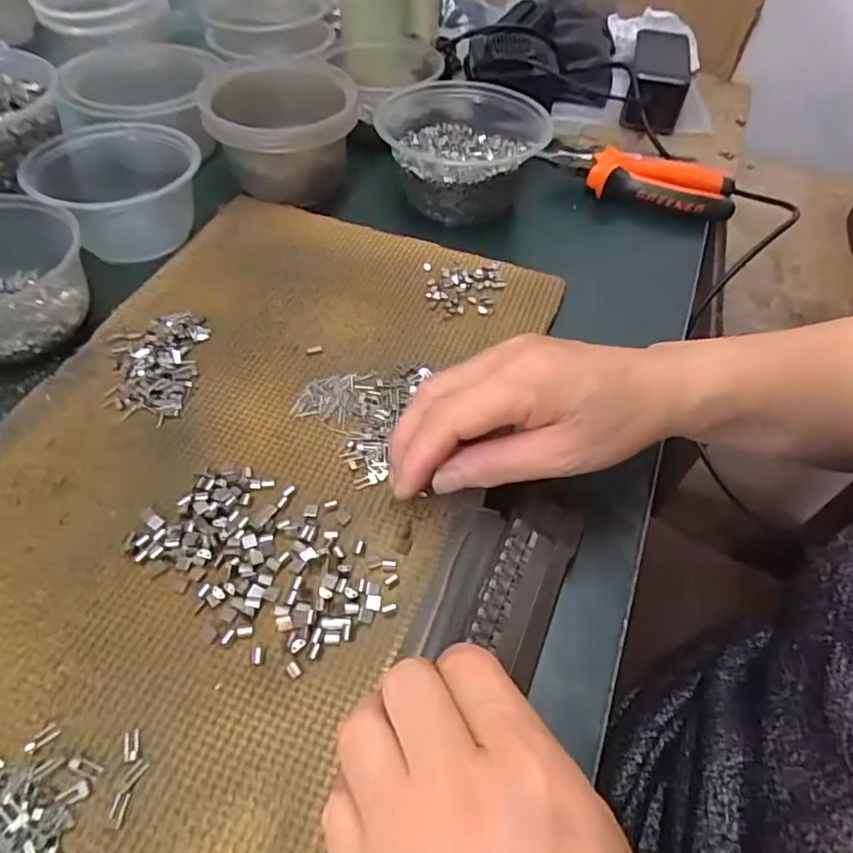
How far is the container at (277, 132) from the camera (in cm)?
46.2
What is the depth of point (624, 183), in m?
0.497
